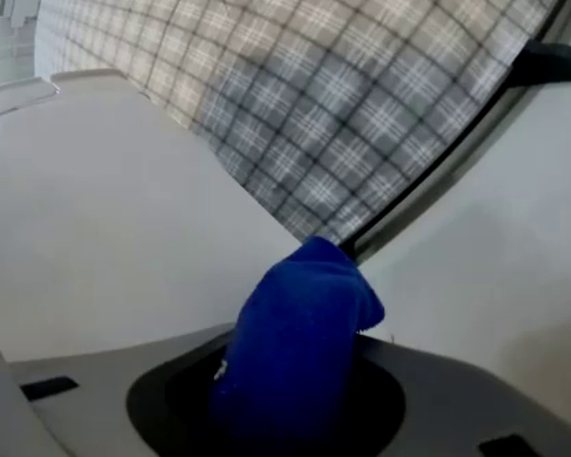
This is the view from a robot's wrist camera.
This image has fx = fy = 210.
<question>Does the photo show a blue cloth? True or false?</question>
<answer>True</answer>
